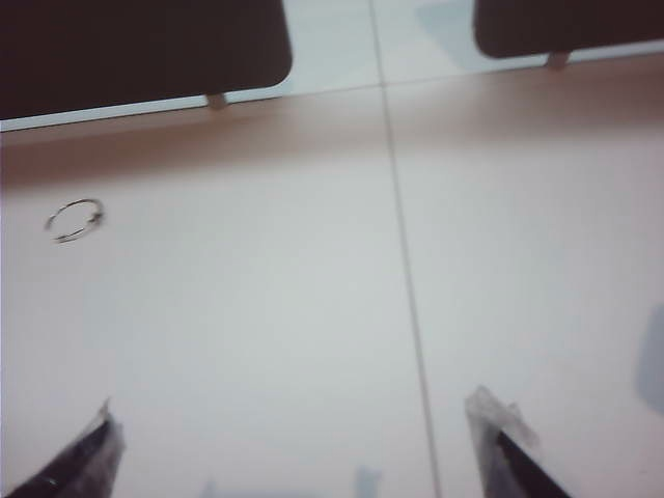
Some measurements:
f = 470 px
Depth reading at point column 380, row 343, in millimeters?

352

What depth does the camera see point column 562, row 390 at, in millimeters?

315

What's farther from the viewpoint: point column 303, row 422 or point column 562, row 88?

point column 562, row 88

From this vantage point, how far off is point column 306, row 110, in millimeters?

554

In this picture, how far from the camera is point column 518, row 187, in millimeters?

436

